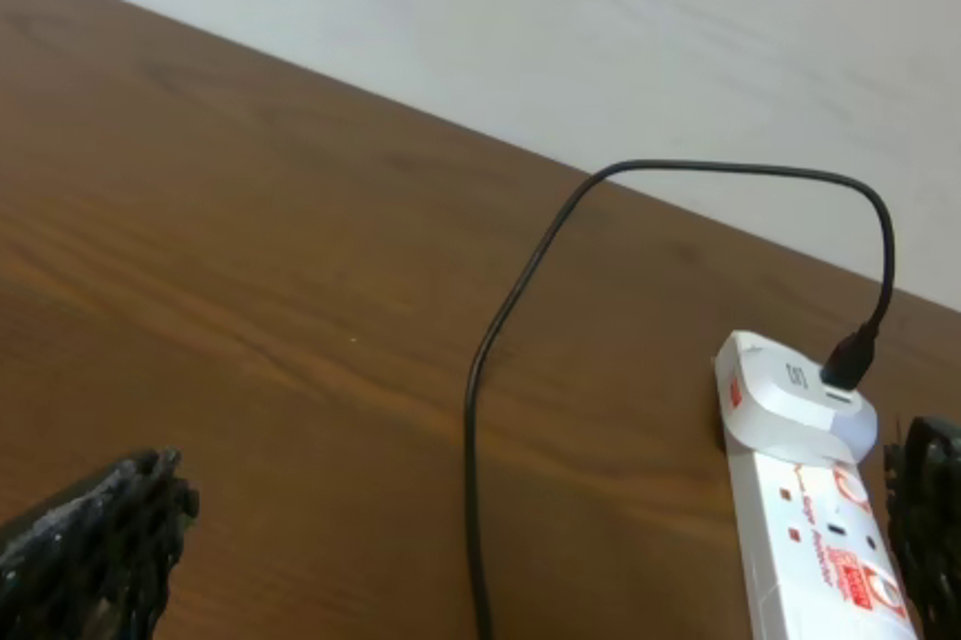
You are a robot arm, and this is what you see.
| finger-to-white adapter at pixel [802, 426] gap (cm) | 27.3 |
